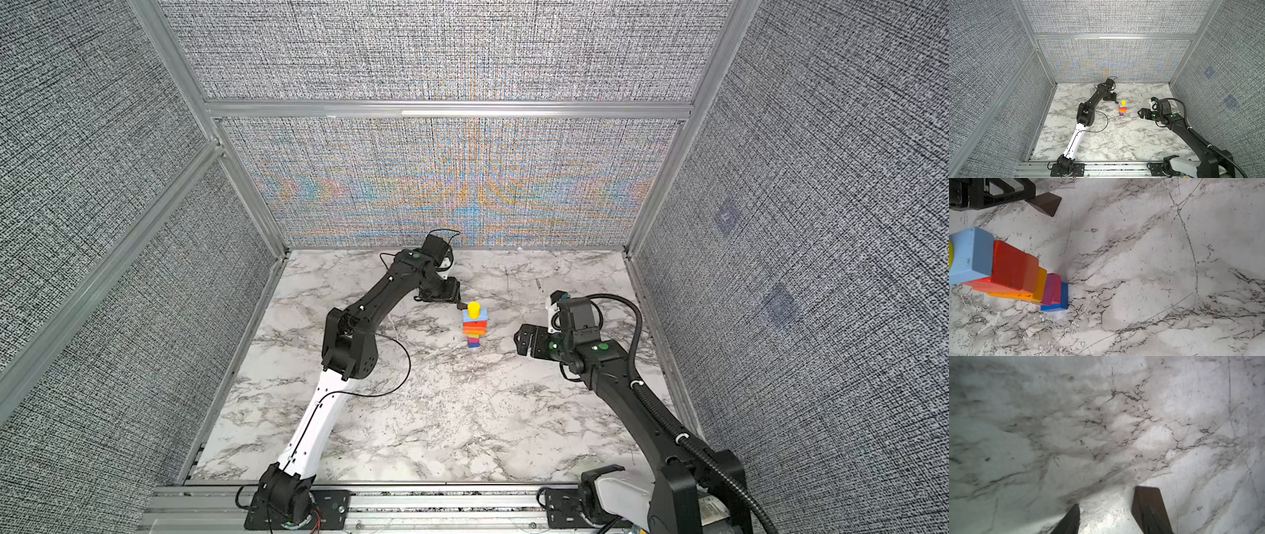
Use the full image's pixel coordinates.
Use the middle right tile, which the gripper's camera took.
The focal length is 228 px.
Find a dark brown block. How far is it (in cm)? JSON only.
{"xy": [1047, 203], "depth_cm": 29.2}
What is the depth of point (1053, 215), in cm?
30.3
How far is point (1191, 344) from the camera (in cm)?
21.4
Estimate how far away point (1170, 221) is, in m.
0.242
